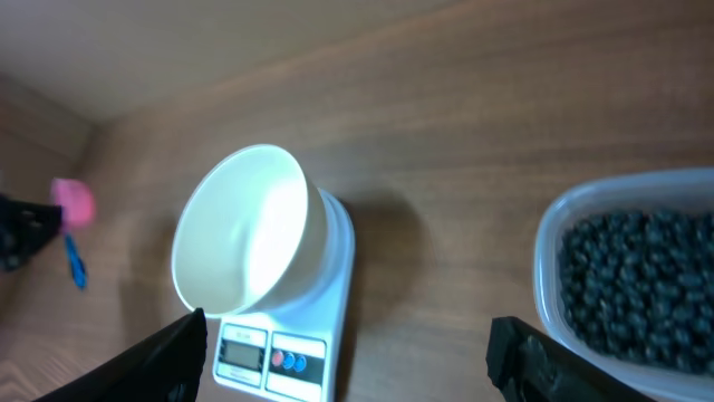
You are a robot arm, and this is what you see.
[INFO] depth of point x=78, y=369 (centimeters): 55
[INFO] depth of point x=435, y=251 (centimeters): 34
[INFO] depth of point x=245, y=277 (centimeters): 39
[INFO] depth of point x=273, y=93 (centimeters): 57
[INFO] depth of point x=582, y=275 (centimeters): 23
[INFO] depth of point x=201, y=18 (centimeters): 55
